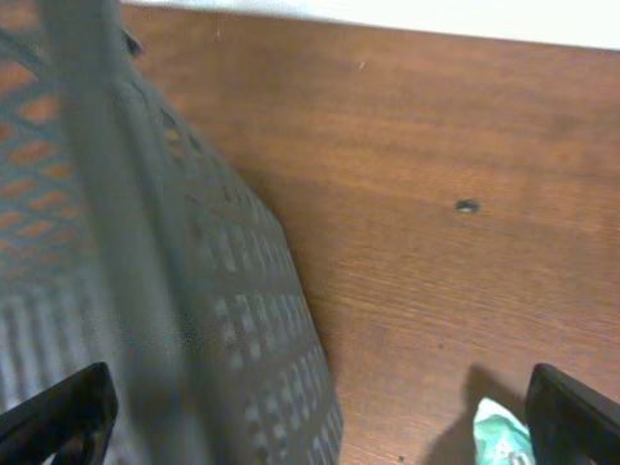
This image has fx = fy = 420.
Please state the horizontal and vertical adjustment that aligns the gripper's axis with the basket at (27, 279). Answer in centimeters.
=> 26.3 cm left, 11.9 cm down
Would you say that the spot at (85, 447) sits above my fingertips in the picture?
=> no
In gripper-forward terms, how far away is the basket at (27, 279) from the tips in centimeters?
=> 24.1 cm
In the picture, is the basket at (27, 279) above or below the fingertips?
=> above
